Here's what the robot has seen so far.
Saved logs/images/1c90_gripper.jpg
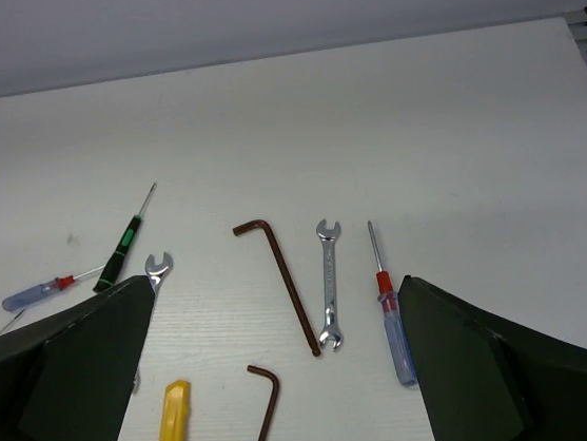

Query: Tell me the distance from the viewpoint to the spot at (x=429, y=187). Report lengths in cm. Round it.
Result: 44 centimetres
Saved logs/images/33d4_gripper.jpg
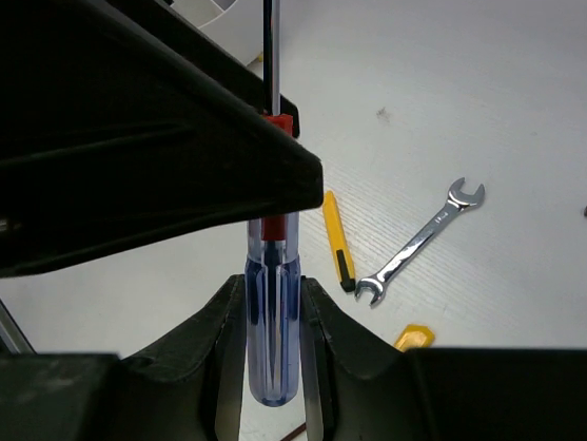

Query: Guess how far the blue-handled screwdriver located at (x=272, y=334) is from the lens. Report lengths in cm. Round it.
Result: 14 centimetres
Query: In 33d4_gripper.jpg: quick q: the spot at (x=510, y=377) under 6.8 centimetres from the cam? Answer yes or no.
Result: yes
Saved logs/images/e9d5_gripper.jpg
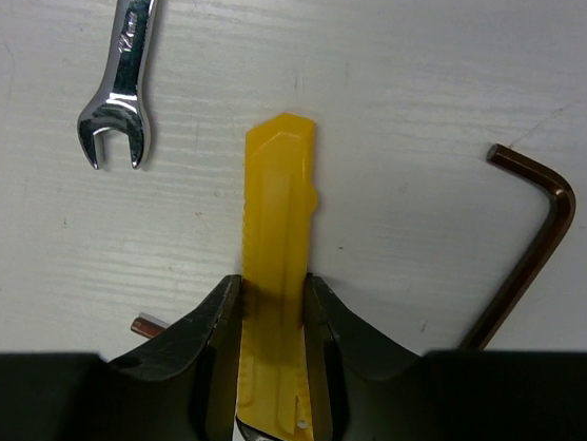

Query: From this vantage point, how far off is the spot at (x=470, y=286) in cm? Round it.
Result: 15 centimetres
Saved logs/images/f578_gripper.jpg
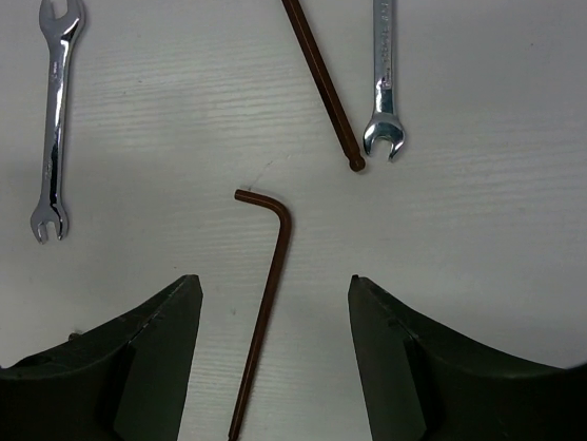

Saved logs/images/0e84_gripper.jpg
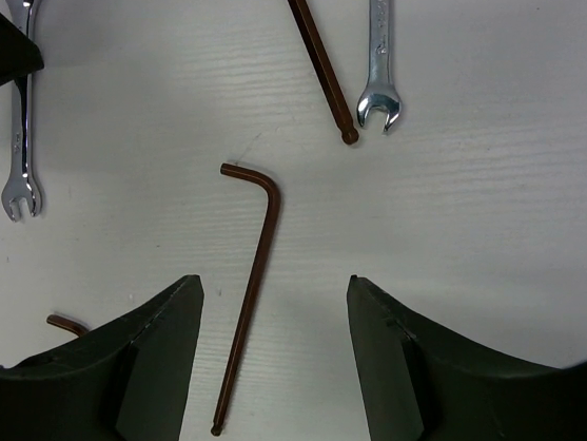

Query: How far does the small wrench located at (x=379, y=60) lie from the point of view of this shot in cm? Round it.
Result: 19 centimetres
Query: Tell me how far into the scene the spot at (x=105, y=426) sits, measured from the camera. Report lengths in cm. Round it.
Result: 7 centimetres
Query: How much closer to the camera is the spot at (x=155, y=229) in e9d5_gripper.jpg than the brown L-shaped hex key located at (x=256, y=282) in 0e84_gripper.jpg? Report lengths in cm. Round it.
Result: 6 centimetres
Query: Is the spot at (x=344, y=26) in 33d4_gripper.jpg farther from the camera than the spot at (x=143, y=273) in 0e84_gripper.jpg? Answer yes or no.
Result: yes
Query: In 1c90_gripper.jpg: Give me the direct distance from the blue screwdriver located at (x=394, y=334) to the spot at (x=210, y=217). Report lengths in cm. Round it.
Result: 23 centimetres
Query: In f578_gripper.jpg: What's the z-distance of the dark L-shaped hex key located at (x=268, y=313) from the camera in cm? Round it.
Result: 22 centimetres
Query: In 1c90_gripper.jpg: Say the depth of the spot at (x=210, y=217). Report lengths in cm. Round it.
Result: 46 centimetres
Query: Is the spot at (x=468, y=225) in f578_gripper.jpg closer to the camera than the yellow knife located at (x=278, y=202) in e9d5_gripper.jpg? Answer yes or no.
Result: no
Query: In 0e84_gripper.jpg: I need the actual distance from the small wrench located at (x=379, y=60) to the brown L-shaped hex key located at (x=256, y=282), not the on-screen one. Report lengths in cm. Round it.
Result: 12 centimetres
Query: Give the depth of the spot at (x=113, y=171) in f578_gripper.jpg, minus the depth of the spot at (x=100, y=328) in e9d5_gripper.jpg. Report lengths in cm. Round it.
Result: 8 centimetres
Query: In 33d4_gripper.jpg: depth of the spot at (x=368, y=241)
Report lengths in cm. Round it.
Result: 39 centimetres
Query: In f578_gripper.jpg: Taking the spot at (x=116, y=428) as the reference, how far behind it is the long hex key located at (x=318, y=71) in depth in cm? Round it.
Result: 14 centimetres
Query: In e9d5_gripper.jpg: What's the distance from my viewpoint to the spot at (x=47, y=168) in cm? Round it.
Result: 14 centimetres
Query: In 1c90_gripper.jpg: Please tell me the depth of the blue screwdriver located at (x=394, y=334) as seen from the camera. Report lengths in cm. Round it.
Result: 37 centimetres
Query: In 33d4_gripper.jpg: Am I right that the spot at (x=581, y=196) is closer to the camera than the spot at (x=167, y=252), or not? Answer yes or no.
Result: yes
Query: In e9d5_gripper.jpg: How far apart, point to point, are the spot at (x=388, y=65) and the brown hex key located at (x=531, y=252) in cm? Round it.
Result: 8 centimetres
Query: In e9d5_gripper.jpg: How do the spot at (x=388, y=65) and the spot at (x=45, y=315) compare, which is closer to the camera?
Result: the spot at (x=388, y=65)
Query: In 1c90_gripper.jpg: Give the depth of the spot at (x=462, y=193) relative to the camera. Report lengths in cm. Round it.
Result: 44 centimetres
